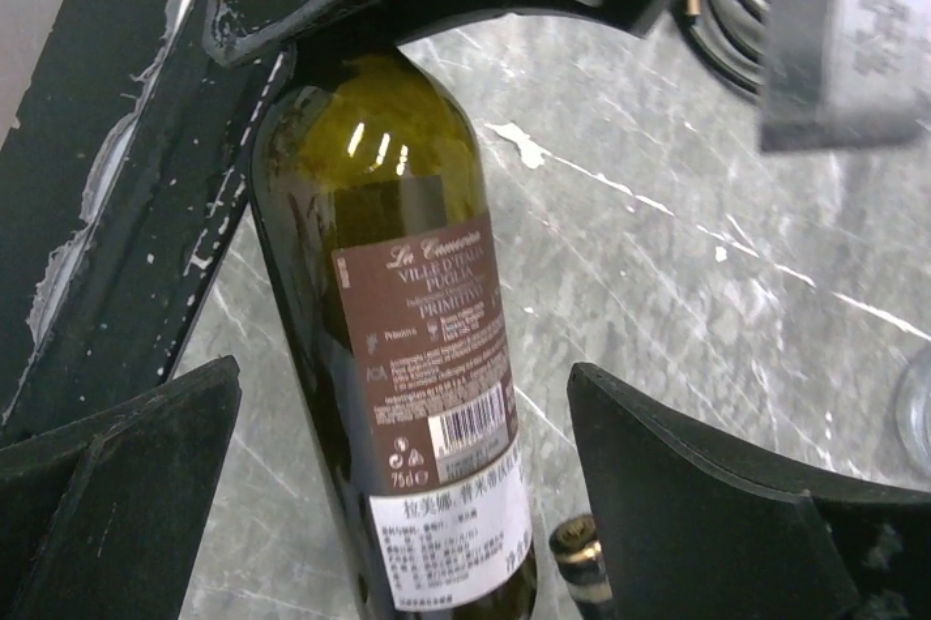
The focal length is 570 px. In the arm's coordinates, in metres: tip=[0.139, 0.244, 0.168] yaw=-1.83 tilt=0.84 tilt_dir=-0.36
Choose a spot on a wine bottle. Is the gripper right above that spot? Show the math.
Wine bottle: at (371, 205)
Spot straight below the gripper: (396, 367)
Error right in the picture ≈ -0.007 m
Error up in the picture ≈ 0.046 m
Picture right, in the arm's axes = (cos(yaw), sin(yaw)) = (cos(-1.83), sin(-1.83)) = (-0.256, -0.967)
Picture up, in the arm's axes = (-sin(yaw), cos(yaw)) = (0.967, -0.256)
Move = error right × picture right + error up × picture up = -0.007 × (-0.256, -0.967) + 0.046 × (0.967, -0.256) = (0.046, -0.005) m
Target = tip + move = (0.139, 0.244) + (0.046, -0.005) = (0.185, 0.239) m
Length of the move = √(0.046² + (-0.005)²) = 0.046 m
Lined up (within 0.02 m)? 0.046 ≥ 0.02, so no
